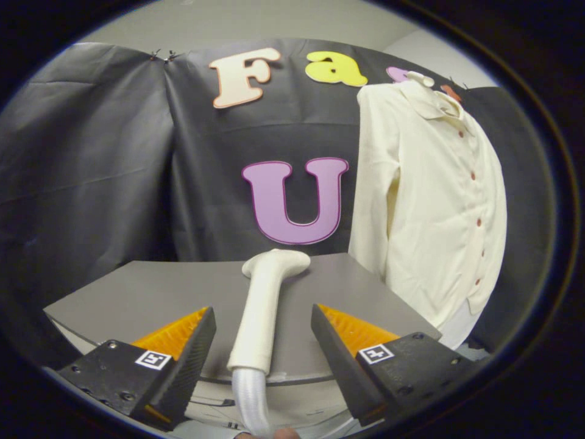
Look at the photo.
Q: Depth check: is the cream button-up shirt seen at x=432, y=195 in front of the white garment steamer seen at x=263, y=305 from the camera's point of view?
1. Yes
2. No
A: 2.
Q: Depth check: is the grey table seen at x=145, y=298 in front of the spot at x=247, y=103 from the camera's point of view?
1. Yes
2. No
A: 1.
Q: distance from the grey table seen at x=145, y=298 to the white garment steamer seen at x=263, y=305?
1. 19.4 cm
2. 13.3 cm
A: 1.
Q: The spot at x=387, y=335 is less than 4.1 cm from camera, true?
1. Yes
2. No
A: 2.
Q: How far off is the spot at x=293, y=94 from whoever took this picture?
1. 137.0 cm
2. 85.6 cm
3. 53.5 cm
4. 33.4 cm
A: 3.
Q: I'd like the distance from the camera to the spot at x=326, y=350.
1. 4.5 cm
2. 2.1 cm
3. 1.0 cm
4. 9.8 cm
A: 4.
